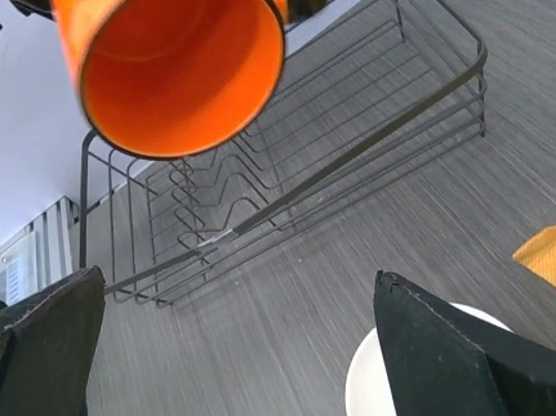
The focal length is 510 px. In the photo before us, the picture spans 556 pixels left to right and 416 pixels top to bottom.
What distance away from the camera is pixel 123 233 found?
0.658 m

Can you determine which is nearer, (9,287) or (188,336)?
(188,336)

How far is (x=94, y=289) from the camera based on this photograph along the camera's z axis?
137 millimetres

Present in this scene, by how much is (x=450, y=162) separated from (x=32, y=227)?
63.2 centimetres

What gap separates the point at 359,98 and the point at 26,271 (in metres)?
0.533

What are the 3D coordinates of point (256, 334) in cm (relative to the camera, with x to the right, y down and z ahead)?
(-2.1, 12.0, 47.5)

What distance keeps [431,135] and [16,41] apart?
0.506 metres

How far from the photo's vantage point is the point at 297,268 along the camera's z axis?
0.492 metres

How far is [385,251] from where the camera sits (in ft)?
1.498

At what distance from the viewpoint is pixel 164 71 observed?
248mm

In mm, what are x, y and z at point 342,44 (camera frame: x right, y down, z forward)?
(79, -203, 639)

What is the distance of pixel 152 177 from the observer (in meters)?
0.687

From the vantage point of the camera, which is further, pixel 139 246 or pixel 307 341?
pixel 139 246

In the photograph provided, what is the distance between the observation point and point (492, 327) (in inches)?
3.96

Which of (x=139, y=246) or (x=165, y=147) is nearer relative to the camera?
(x=165, y=147)

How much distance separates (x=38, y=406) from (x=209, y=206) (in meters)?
0.506

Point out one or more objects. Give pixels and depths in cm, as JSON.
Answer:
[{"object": "rack", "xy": [346, 107], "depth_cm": 57.6}, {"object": "mug", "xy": [172, 37], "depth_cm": 24.5}]

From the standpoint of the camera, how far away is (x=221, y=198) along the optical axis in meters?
0.599
